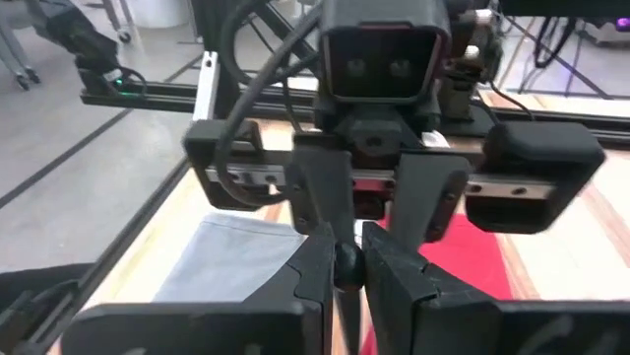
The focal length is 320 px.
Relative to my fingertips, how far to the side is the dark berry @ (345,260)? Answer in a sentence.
Seen from the wrist camera, the dark berry @ (345,260) is offset from the fingertips by 0.002 meters left.
